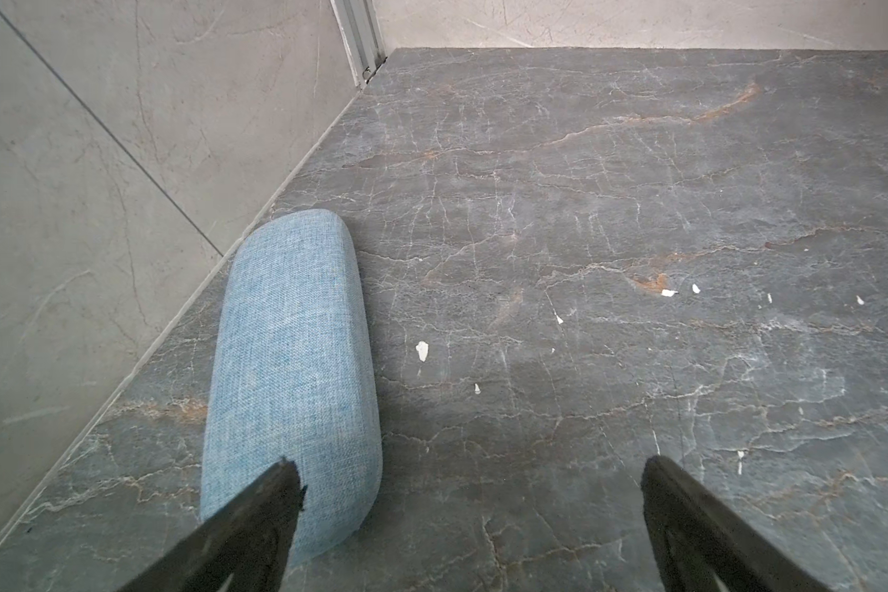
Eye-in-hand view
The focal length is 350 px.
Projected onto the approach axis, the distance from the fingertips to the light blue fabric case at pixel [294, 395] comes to 41 mm.
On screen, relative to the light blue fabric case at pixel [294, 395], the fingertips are lower.
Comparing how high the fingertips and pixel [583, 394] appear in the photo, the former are lower.
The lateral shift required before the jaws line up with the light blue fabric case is 68 mm to the left.
